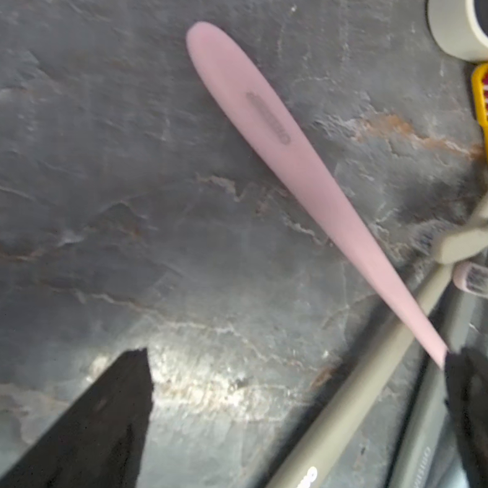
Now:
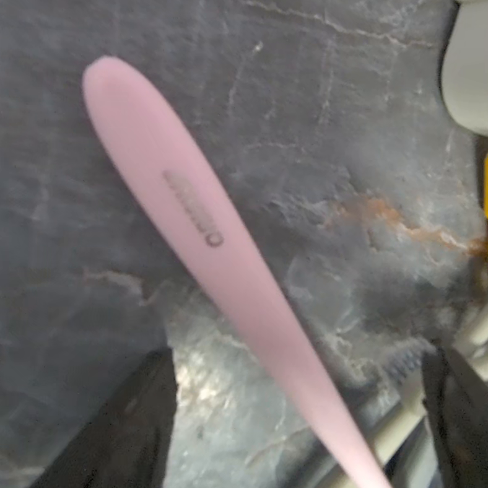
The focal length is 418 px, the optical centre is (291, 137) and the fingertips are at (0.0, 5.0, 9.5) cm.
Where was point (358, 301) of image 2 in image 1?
[389, 196]
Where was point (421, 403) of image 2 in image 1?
[447, 262]
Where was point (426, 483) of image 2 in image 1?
[463, 337]
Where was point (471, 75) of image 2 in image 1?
[448, 10]
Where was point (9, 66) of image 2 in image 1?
[139, 36]
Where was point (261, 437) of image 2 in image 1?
[331, 305]
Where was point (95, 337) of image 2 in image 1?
[208, 224]
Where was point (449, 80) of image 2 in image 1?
[434, 19]
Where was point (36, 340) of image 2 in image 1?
[171, 227]
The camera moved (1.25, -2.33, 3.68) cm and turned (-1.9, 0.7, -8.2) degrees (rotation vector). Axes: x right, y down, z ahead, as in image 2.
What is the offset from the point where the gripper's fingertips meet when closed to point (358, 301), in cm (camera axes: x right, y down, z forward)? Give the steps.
Match in image 1: (389, 196)
Lens distortion: small
With the camera's turn undone = (389, 196) rotated by (1.9, -0.7, 8.2) degrees = (375, 195)
Disparity in y = 195 - 301 = -106 px
Pixels from centre = 195 - 137 = 58 px
Depth = (focal length × move down - pixels from centre × move ahead) / disparity = (418 × (-2.33) - 58 × 3.68) / (-106) = (-973.94 - 213.44) / (-106) = -1187.38 / (-106) = 11.2 cm
Right of the camera ≈ 1.8 cm
Down from the camera ≈ 4.1 cm
Offset = (right, down, depth) - fingertips = (1.8, 4.1, 11.2) - (0.0, 5.0, 9.5) = (1.8, -0.9, 1.7) cm
Is that point where the fingertips would close? no
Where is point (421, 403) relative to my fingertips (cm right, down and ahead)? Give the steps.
Match in image 1: (447, 262)
Lens distortion: small
With the camera's turn undone = (447, 262) rotated by (1.9, -0.7, 8.2) degrees = (422, 267)
Disparity in y = 267 - 403 = -136 px
Pixels from centre = 267 - 137 = 130 px
Depth = (focal length × move down - pixels from centre × move ahead) / disparity = (418 × (-2.33) - 130 × 3.68) / (-136) = (-973.94 - 478.4) / (-136) = -1452.34 / (-136) = 10.7 cm
Right of the camera ≈ 3.3 cm
Down from the camera ≈ 6.4 cm
Offset = (right, down, depth) - fingertips = (3.3, 6.4, 10.7) - (0.0, 5.0, 9.5) = (3.3, 1.4, 1.2) cm
Is that point where the fingertips would close? maybe
